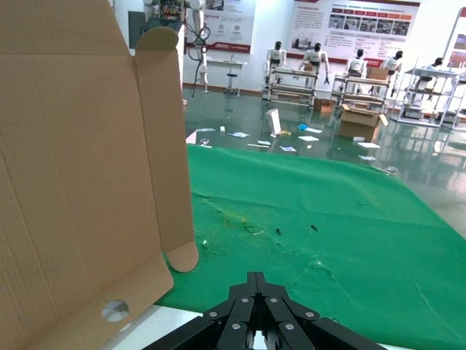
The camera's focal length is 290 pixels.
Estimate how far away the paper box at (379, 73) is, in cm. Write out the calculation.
Physical span ≈ 39.8 cm
Edge pixels: (367, 72), (387, 74)
Apparent span = √((387 − 367)² + (74 − 72)²) = 20 px
Depth = focal length × physical span / apparent span = 290 × 39.8 / 20 = 577.1 cm
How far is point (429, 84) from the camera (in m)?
5.511
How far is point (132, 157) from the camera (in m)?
0.288
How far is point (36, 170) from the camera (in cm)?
22.1
